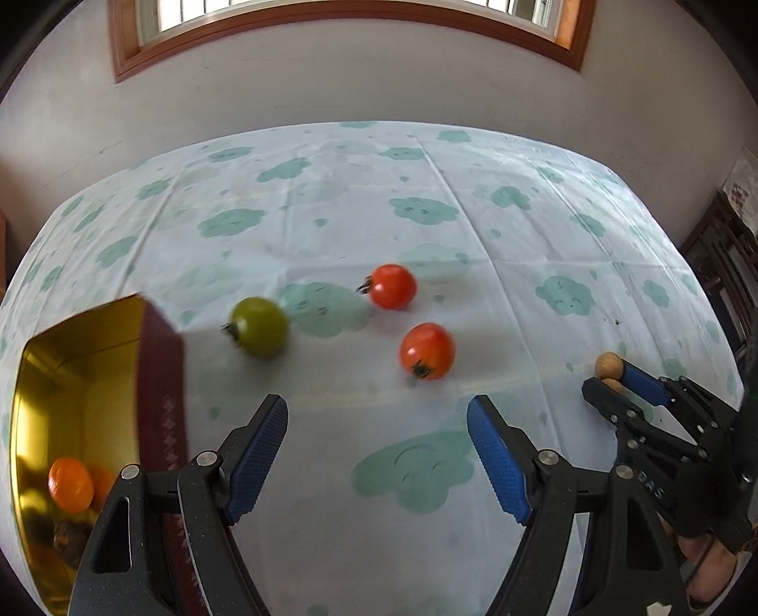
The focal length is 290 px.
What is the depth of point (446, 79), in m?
0.625
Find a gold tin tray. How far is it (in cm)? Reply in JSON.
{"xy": [127, 373], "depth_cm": 15.5}
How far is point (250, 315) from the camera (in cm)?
15.3
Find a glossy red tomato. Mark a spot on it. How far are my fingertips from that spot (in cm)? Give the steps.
Where the fingertips would meet: pixel (376, 398), depth ≈ 13.1 cm
Glossy red tomato: pixel (427, 347), depth ≈ 15.5 cm
Forward = object depth - fingertip depth = 15.5 - 13.1 = 2.4 cm
Right of the fingertips ≈ 2.7 cm
Down from the fingertips ≈ -2.1 cm
Distance = sqrt(forward^2 + right^2 + down^2) = sqrt(2.4^2 + 2.7^2 + (-2.1)^2) = 4.2 cm
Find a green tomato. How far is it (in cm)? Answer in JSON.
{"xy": [259, 326], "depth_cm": 15.3}
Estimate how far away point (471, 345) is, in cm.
18.8
